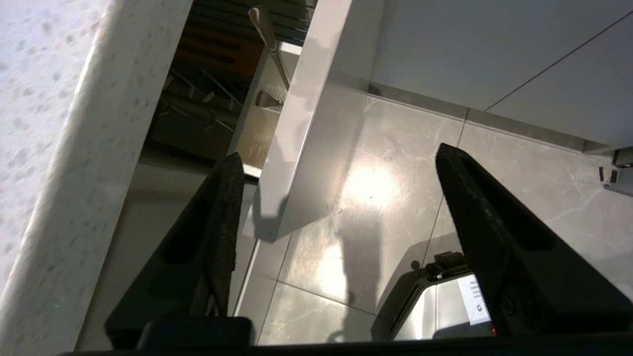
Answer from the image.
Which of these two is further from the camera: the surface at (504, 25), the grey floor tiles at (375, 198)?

grey floor tiles at (375, 198)

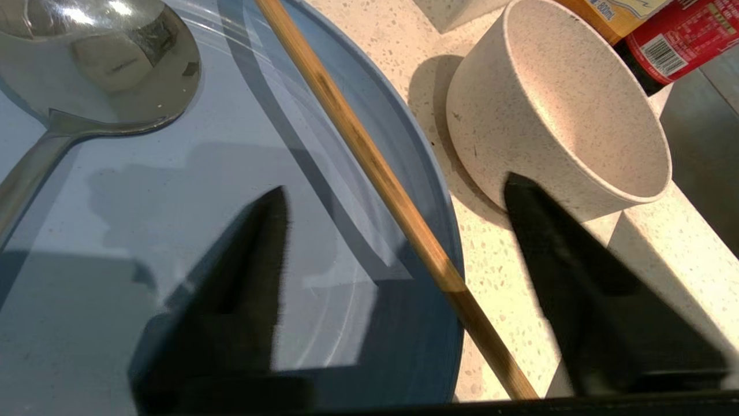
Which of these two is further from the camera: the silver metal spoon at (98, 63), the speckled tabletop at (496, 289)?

speckled tabletop

